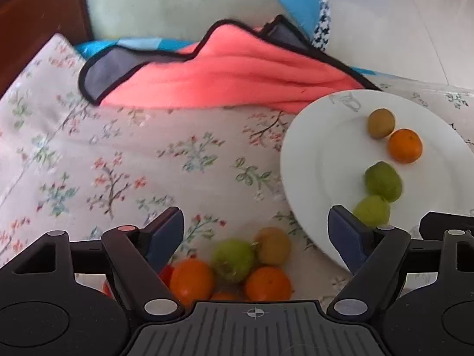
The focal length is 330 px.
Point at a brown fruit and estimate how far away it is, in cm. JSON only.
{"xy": [274, 244], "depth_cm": 20.2}
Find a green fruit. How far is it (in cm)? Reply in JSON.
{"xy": [382, 182], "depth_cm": 24.1}
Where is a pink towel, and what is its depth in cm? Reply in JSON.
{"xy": [235, 70], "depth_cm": 31.4}
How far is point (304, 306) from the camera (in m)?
0.061
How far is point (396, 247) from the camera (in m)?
0.084
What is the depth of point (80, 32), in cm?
38.5
